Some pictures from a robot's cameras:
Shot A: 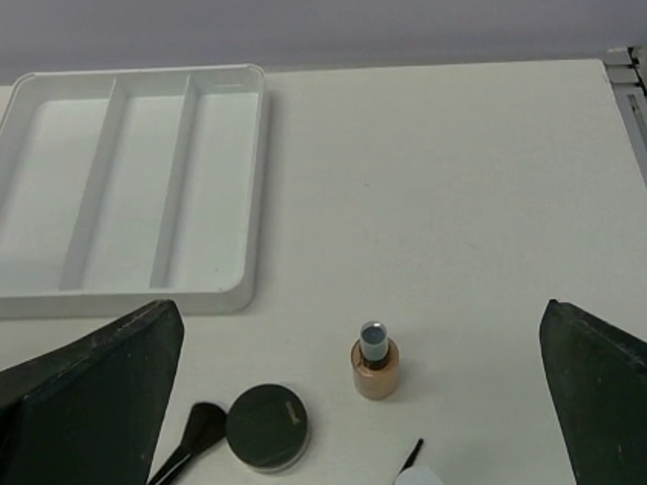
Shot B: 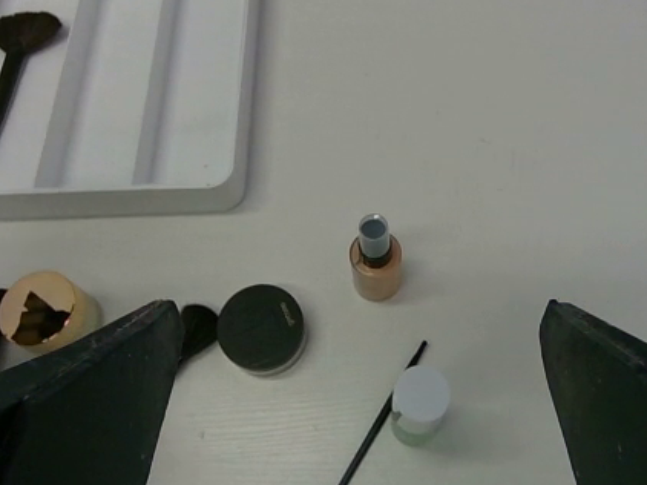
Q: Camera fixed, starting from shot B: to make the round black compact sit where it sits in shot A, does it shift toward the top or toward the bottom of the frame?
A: toward the bottom
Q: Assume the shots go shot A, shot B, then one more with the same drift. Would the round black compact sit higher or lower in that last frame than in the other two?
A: higher
